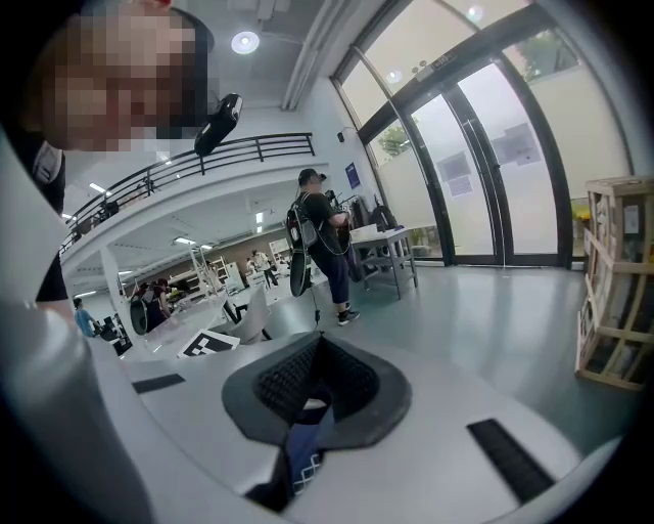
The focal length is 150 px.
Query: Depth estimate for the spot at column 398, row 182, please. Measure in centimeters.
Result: Roughly 235.4 cm.
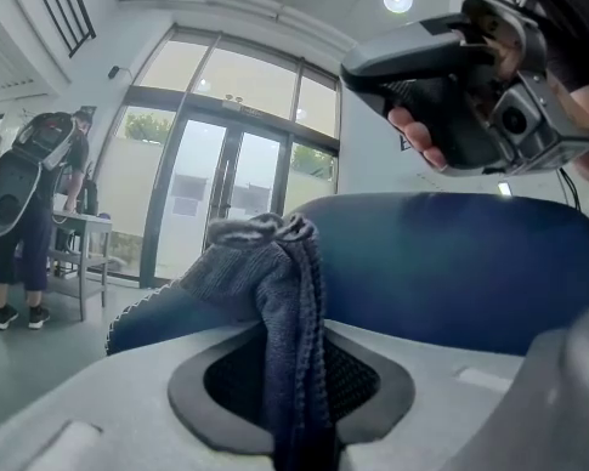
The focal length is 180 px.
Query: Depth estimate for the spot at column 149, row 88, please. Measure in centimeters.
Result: Roughly 177.2 cm.
